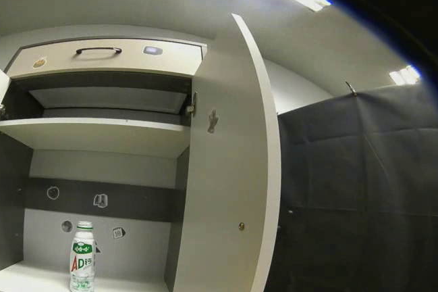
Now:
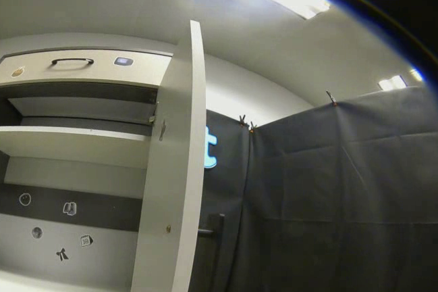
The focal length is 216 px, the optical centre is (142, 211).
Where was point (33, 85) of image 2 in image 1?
[57, 76]
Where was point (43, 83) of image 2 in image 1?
[68, 73]
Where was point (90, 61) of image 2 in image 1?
[117, 50]
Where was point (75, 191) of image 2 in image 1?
[104, 183]
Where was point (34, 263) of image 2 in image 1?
[65, 258]
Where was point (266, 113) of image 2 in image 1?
[286, 101]
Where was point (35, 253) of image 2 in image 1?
[65, 248]
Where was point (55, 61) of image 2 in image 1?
[79, 51]
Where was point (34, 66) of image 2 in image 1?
[57, 56]
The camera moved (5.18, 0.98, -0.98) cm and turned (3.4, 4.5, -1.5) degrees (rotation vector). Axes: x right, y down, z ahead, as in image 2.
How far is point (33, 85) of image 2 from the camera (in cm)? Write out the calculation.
Match in image 1: (57, 76)
Lens distortion: too large to triangulate
Depth ≈ 41.7 cm
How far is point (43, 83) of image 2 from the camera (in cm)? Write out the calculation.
Match in image 1: (68, 73)
Lens distortion: too large to triangulate
Depth ≈ 41.5 cm
